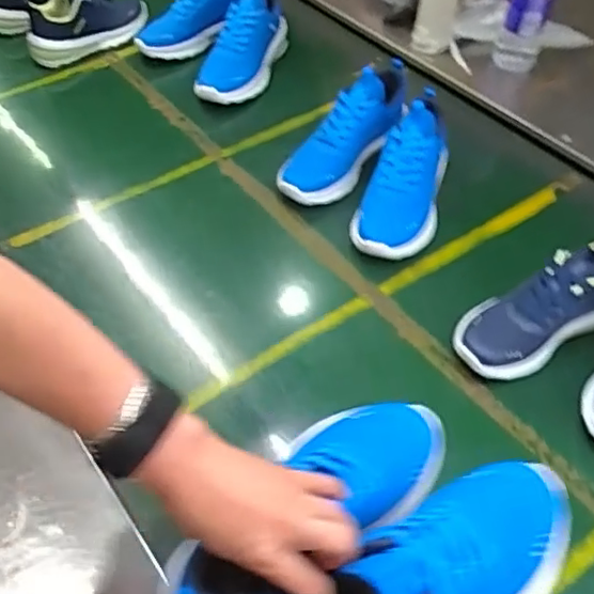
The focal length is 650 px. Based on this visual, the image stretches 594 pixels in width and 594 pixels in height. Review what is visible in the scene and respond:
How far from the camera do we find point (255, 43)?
1.03 m

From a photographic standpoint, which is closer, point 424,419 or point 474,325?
point 424,419

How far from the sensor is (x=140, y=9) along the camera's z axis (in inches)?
44.88

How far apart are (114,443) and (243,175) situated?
611 mm

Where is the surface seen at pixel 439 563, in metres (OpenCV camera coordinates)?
(0.087, 0.165, 0.402)

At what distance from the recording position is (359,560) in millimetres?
392

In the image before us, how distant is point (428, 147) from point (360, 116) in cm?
10.4

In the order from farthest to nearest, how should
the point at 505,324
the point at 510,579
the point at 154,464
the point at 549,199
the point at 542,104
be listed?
the point at 542,104, the point at 549,199, the point at 505,324, the point at 510,579, the point at 154,464

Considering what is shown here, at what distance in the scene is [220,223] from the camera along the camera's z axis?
94.9 cm

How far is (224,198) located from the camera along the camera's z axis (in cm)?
93.2

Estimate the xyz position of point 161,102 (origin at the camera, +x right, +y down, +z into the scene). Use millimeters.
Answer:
(-217, -310, 1028)

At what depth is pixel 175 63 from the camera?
1079 mm

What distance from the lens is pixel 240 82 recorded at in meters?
1.01

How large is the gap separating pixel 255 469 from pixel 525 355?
41.2 cm

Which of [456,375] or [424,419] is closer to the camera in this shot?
[424,419]

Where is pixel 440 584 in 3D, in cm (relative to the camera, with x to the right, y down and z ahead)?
(8.7, 17.5, 39.5)

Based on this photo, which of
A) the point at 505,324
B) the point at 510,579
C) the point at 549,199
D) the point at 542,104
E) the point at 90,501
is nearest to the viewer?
the point at 510,579

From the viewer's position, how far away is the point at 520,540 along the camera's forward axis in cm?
45.6

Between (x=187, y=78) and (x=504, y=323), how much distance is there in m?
0.68

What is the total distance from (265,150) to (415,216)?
11.11 inches

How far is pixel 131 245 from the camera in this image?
0.95 metres

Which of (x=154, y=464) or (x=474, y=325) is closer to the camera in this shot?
(x=154, y=464)

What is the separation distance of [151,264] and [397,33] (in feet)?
1.88
